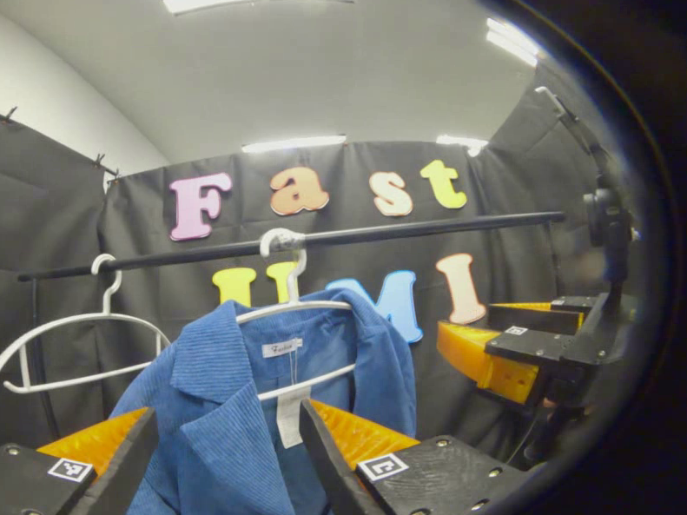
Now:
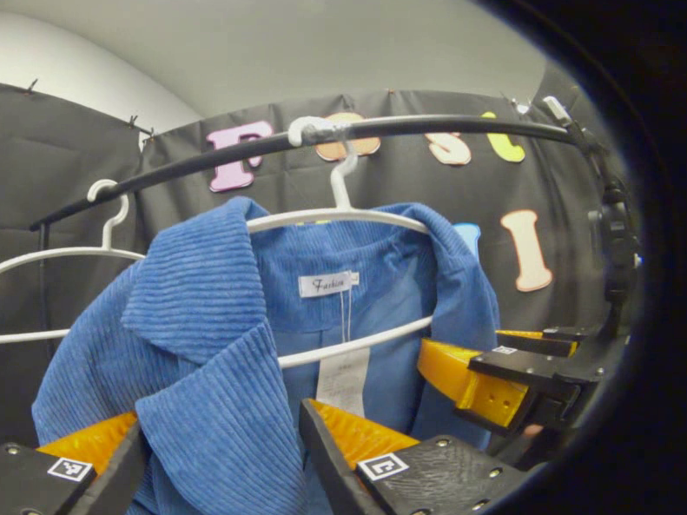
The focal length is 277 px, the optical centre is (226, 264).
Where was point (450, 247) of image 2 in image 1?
[366, 321]
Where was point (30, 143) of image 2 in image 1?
[5, 177]
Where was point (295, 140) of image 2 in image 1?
[265, 253]
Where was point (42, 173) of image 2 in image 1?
[14, 210]
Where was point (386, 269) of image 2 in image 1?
[321, 334]
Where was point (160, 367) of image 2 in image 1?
[188, 406]
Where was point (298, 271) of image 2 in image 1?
[262, 341]
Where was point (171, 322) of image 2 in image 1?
[203, 383]
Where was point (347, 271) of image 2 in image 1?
[294, 338]
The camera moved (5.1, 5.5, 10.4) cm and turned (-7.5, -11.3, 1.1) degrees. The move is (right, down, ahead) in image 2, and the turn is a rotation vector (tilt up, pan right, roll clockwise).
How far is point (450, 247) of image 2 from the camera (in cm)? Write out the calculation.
In image 1: (366, 321)
Lens distortion: too large to triangulate
Estimated depth ≈ 18.6 cm
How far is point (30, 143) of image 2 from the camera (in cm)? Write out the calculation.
In image 1: (5, 177)
Lens distortion: too large to triangulate
Estimated depth ≈ 82.8 cm
